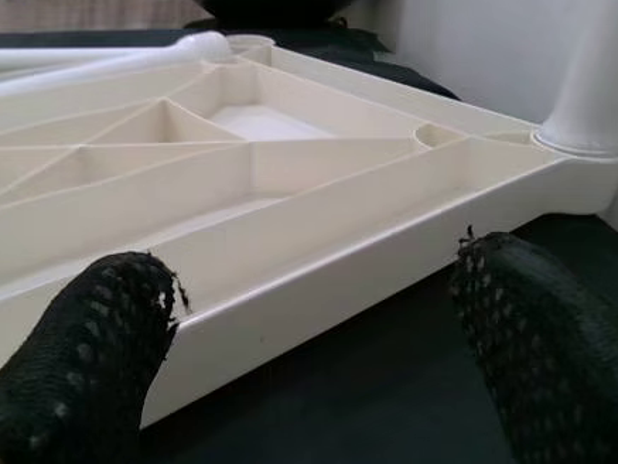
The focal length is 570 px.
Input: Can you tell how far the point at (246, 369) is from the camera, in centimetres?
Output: It's 19.2 cm away.
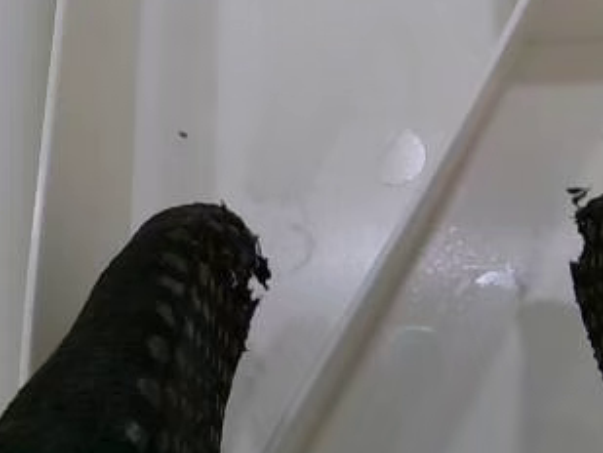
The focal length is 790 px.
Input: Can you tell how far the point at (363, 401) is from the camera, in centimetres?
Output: It's 12.4 cm away.
